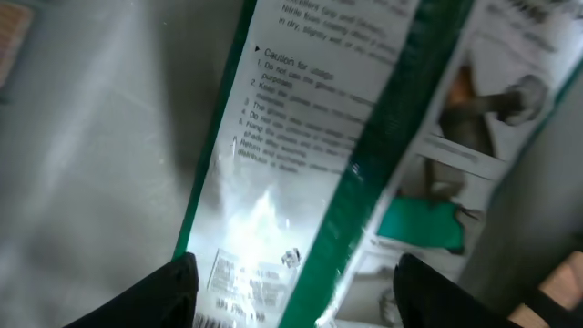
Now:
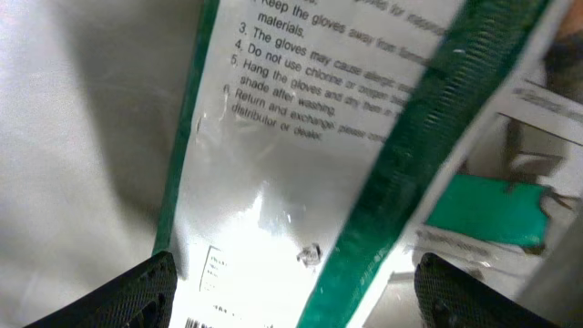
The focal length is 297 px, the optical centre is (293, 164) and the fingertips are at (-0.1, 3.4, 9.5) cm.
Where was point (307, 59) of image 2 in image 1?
[287, 121]
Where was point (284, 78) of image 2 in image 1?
[272, 133]
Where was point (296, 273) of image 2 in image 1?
[282, 273]
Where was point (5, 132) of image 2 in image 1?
[74, 177]
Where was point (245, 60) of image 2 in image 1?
[247, 121]
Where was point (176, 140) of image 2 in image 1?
[196, 175]
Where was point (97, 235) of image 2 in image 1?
[127, 252]
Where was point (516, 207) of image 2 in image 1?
[439, 220]
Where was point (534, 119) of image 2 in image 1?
[440, 158]
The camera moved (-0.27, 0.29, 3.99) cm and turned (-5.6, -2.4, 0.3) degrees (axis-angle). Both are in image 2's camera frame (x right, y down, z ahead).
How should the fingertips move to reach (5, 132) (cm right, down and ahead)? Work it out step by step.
In image 1: (74, 177)
Lens distortion: small
With the camera's turn undone = (74, 177) rotated by (5.6, 2.4, -0.3) degrees = (93, 149)
Parallax in x = 93 − 5 = 88 px
Pixels from centre = 93 − 293 = -200 px
Depth = (focal length × move right − pixels from centre × move ahead) ÷ parallax = (297 × (-0.27) − (-200) × 3.99) ÷ 88 = (-80.19 − (-798)) ÷ 88 = 717.81 ÷ 88 = 8.2 cm
Right of the camera = (x − centre x) × depth ÷ focal length = (5 − 293) × 8.2 ÷ 297 = -8.0 cm
Down from the camera = (y − centre y) × depth ÷ focal length = (132 − 164) × 8.2 ÷ 297 = -0.9 cm
From the fingertips = (right, down, depth) − fingertips = (-8.0, -0.9, 8.2) − (-0.1, 3.4, 9.5) = (-7.9, -4.3, -1.3) cm
If I closed now, would that point be between the fingertips? no
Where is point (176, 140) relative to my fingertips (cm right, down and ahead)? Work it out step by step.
In image 1: (196, 175)
Lens distortion: small
With the camera's turn undone = (196, 175) rotated by (5.6, 2.4, -0.3) degrees = (209, 146)
Parallax in x = 209 − 176 = 33 px
Pixels from centre = 209 − 293 = -84 px
Depth = (focal length × move right − pixels from centre × move ahead) ÷ parallax = (297 × (-0.27) − (-84) × 3.99) ÷ 33 = (-80.19 − (-335.16)) ÷ 33 = 254.97 ÷ 33 = 7.7 cm
Right of the camera = (x − centre x) × depth ÷ focal length = (176 − 293) × 7.7 ÷ 297 = -3.0 cm
Down from the camera = (y − centre y) × depth ÷ focal length = (140 − 164) × 7.7 ÷ 297 = -0.6 cm
From the fingertips = (right, down, depth) − fingertips = (-3.0, -0.6, 7.7) − (-0.1, 3.4, 9.5) = (-2.9, -4.0, -1.8) cm
If I closed now, would that point be between the fingertips? no
